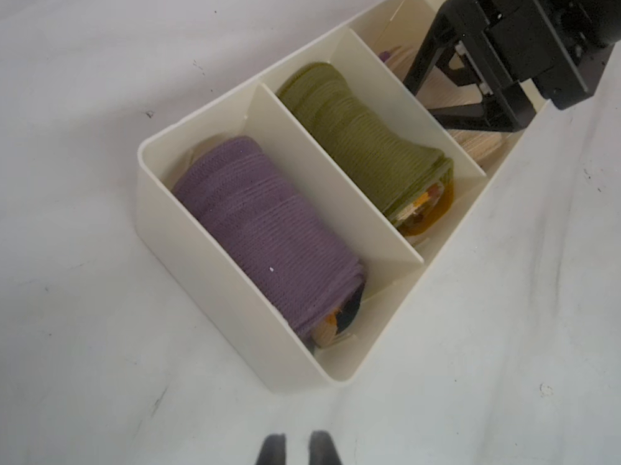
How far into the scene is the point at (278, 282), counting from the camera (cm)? 17.8 cm
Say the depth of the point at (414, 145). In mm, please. 223 mm
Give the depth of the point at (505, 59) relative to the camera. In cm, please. 18.6 cm
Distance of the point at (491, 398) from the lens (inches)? 10.4 in
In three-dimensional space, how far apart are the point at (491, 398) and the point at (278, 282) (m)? 0.169 m
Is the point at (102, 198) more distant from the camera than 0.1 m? yes
